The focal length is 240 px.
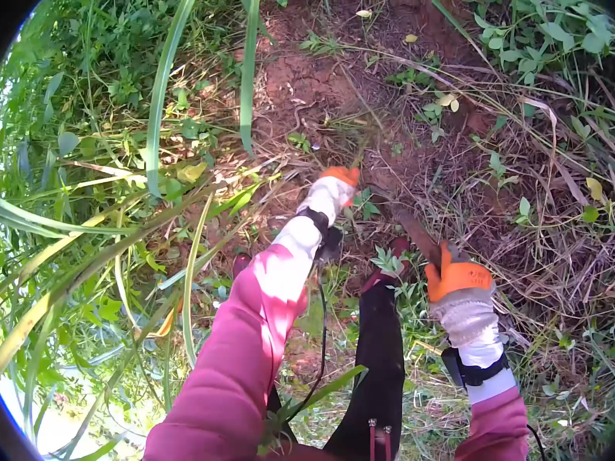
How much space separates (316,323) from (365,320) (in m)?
0.360

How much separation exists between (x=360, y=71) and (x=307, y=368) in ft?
4.460

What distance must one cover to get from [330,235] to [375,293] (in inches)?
14.98

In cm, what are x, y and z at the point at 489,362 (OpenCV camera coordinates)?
(23.1, 17.2, 19.8)

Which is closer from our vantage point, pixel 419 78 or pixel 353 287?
pixel 419 78

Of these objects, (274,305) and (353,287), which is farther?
(353,287)

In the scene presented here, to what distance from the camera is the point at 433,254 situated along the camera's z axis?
0.362 meters

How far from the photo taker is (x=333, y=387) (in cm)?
35.6

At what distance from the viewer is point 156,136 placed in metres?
0.156

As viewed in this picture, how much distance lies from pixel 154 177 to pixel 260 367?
0.679ft

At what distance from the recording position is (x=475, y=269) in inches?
10.08

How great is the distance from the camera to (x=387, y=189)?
2.223ft

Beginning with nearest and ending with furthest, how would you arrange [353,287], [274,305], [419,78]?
[274,305] < [419,78] < [353,287]

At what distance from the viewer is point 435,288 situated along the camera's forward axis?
0.962 ft

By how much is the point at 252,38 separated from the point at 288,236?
0.871 feet

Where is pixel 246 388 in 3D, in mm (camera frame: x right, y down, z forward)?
(-55, 137, 168)

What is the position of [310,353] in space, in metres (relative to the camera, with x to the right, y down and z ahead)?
(0.010, 0.641, 1.111)

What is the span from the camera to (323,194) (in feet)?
1.340

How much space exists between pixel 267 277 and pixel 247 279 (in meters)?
0.025

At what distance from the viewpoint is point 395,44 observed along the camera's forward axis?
501mm

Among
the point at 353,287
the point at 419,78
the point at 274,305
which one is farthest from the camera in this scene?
the point at 353,287

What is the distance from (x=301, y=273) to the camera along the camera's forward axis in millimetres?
332
